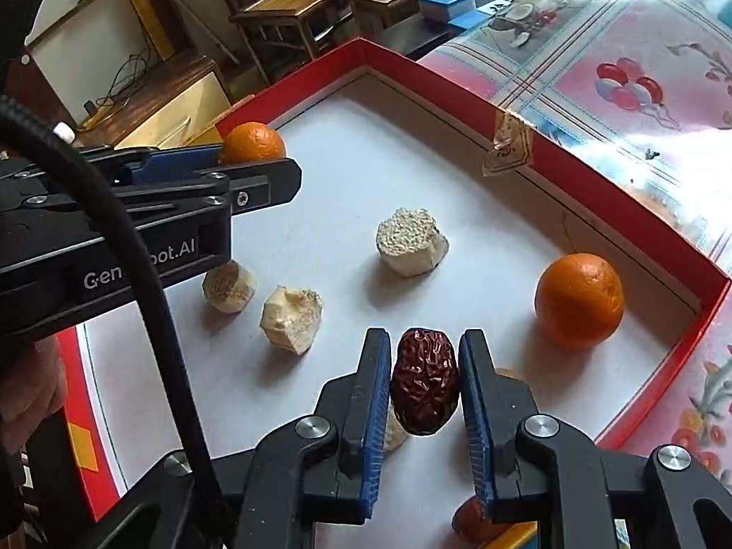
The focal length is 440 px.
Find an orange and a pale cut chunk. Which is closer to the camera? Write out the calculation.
Orange: at (579, 298), depth: about 14.0 cm
Pale cut chunk: at (293, 311), depth: about 16.7 cm
Depths: 14.0 < 16.7
Answer: orange
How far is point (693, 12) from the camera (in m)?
0.24
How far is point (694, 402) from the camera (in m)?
0.14
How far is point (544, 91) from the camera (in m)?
0.25
